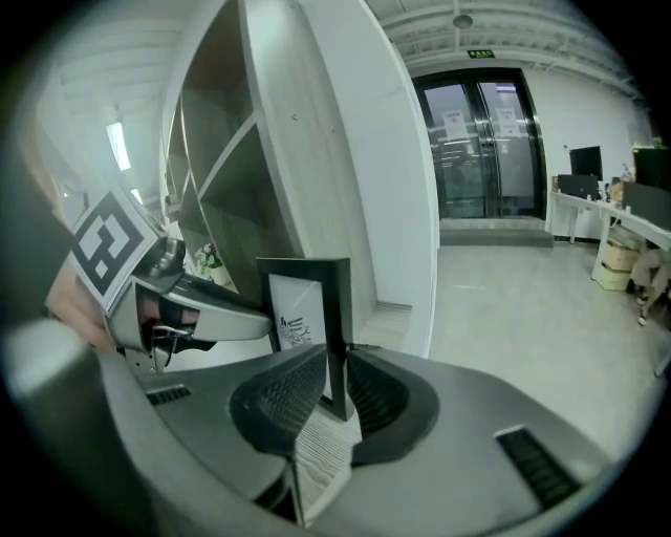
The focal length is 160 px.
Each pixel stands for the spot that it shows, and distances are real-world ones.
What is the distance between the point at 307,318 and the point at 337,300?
1.38 inches

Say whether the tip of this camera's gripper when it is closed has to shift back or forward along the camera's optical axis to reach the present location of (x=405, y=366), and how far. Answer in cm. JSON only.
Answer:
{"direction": "back", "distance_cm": 3.9}

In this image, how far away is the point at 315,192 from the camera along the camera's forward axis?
14.2cm

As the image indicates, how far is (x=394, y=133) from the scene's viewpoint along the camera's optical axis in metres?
0.155

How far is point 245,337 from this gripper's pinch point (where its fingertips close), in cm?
8.6

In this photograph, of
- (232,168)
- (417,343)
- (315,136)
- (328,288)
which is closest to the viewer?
(328,288)

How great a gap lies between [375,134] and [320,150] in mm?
85

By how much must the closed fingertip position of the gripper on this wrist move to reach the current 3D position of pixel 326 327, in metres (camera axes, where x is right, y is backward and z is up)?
(-0.002, -0.009, 0.005)

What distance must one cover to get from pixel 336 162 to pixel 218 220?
26.3 centimetres

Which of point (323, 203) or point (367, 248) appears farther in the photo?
point (367, 248)

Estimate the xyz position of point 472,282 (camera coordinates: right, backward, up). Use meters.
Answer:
(1.351, -1.303, -0.182)

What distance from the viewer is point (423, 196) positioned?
0.576 ft

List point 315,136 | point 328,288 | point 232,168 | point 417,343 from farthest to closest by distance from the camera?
point 417,343, point 232,168, point 315,136, point 328,288

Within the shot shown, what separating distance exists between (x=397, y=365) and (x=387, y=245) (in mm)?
186

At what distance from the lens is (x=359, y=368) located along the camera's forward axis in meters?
0.086

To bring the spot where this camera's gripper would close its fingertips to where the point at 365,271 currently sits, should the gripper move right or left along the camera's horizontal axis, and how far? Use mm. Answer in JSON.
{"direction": "right", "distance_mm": 49}

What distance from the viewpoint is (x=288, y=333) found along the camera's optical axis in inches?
5.52

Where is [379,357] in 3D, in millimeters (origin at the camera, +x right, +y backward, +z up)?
(24, -82, -53)

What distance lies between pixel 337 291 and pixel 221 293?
15.5cm

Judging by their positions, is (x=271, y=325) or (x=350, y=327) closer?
(x=350, y=327)

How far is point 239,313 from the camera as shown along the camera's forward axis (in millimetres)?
126

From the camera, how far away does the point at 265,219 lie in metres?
0.352

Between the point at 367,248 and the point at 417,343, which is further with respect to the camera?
the point at 417,343

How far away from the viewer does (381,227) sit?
0.223 meters

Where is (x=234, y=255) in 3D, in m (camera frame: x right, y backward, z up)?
(-0.223, -0.304, 0.020)

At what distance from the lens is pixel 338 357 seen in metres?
0.112

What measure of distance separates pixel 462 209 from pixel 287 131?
9.527 feet
